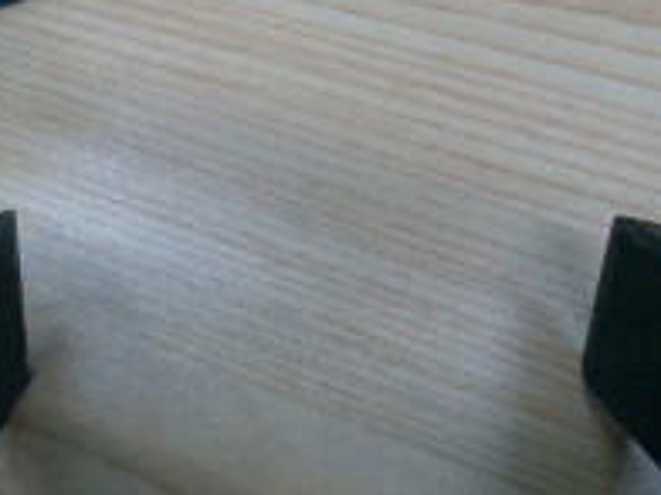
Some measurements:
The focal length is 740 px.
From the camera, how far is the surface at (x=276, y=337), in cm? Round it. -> 10 cm
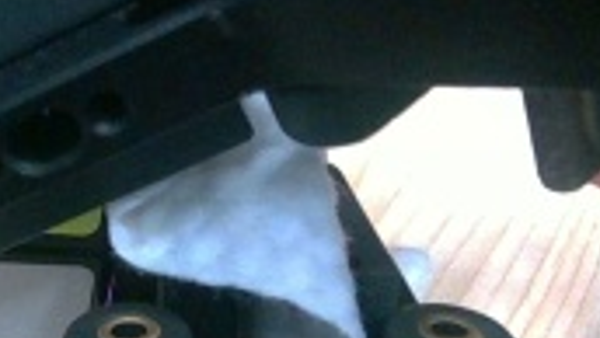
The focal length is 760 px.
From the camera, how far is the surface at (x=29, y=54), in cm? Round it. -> 5 cm
